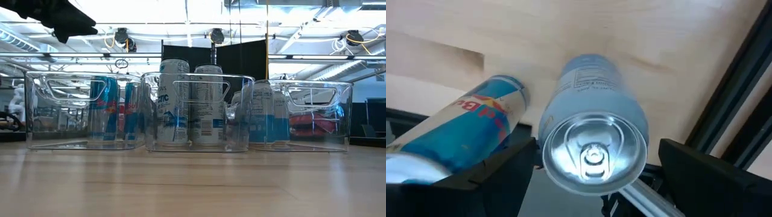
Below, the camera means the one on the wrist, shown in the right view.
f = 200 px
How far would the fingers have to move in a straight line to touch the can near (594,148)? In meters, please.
0.007m
